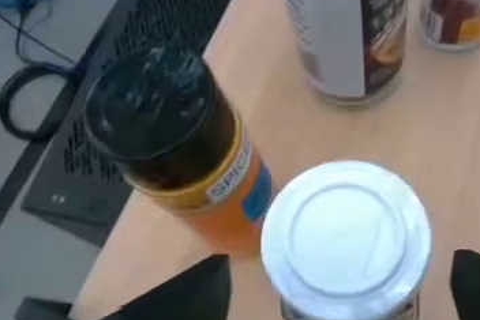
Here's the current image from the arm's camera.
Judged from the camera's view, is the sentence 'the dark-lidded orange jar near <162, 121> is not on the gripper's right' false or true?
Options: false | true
true
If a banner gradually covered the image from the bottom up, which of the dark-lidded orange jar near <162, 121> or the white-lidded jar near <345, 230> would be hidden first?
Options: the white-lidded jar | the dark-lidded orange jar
the white-lidded jar
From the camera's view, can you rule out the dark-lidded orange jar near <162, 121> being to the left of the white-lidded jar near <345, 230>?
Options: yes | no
no
